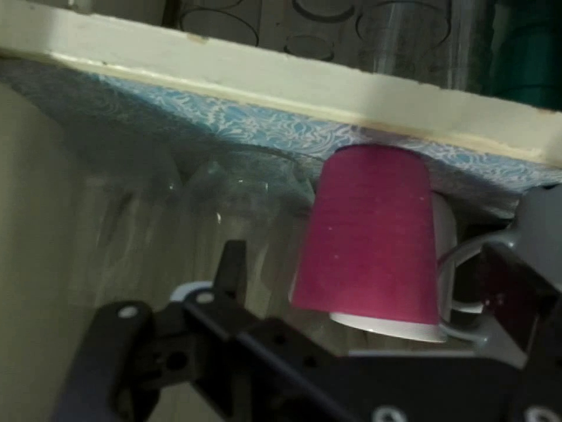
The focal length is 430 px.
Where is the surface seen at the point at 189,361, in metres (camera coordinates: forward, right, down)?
(0.113, -0.024, 0.040)

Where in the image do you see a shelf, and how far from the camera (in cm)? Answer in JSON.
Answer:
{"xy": [309, 78], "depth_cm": 18.3}

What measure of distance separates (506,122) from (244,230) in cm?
14.7

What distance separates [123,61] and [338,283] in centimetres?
13.2

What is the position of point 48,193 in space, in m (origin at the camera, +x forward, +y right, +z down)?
(0.254, -0.139, -0.010)

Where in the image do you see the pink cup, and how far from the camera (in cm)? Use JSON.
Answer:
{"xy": [370, 234], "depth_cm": 19.9}

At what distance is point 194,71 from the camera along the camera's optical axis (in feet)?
0.58

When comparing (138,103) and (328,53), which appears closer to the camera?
(138,103)

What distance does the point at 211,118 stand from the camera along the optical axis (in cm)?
21.8

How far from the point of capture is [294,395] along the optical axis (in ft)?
0.26

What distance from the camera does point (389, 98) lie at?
0.614 ft

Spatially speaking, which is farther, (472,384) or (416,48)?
(416,48)

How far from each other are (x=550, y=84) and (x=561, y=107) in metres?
0.03

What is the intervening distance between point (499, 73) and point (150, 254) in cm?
43.1

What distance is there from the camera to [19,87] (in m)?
0.21

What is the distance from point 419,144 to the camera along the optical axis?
0.670ft

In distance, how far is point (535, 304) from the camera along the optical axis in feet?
0.41

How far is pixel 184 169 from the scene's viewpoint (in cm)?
28.1

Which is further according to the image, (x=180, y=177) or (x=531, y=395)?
(x=180, y=177)
